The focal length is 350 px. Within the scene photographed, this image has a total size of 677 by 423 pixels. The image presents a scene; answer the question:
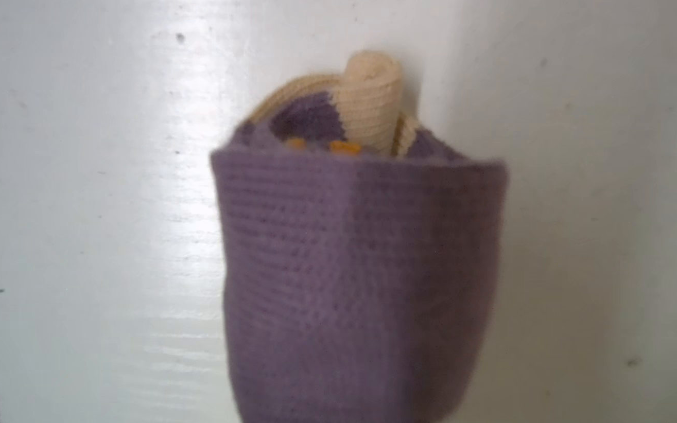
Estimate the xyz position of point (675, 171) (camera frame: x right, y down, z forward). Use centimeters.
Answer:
(9.5, -1.1, 10.1)

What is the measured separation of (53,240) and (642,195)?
177 millimetres

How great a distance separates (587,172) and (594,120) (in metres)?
0.013

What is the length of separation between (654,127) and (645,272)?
0.041 metres

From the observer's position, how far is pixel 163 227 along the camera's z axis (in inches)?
4.11

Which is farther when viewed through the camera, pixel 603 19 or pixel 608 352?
pixel 608 352

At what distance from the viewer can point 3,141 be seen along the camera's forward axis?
9.8 centimetres

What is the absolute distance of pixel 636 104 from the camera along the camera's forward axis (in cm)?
9.7

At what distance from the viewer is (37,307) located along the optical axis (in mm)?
111

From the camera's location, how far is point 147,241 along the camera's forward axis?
0.346 ft

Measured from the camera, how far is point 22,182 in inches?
3.98

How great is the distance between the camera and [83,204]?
0.103 metres

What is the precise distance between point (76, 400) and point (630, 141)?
194mm

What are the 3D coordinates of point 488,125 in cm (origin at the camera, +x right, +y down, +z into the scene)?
(4.1, -2.2, 9.8)

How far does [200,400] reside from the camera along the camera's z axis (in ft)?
0.394

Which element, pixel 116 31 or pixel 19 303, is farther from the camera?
pixel 19 303

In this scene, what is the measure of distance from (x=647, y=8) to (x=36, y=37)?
16.1 centimetres

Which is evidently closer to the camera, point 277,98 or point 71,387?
point 277,98

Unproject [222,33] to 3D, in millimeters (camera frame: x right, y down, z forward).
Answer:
(-31, -45, 91)

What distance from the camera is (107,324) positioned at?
113mm

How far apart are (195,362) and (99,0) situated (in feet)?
0.344
